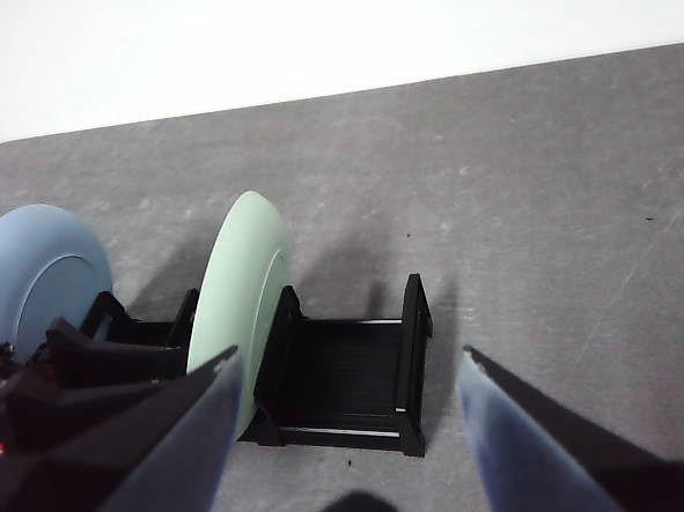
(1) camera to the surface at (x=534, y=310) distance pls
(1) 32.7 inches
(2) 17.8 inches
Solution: (2) 17.8 inches
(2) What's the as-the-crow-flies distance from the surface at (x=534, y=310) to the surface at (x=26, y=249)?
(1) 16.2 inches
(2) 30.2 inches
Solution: (1) 16.2 inches
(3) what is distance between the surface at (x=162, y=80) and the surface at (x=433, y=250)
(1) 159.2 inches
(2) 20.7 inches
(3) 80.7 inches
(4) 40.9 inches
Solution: (2) 20.7 inches
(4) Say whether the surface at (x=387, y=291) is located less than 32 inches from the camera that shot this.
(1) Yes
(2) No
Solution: (1) Yes
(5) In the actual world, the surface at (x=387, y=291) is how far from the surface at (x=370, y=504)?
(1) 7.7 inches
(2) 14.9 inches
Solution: (1) 7.7 inches
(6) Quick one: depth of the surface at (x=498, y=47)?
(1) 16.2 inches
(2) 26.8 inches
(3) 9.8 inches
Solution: (2) 26.8 inches
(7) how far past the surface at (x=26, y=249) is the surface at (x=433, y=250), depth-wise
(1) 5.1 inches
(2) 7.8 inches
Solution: (1) 5.1 inches
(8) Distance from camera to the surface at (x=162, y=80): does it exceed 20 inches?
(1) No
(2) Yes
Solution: (2) Yes
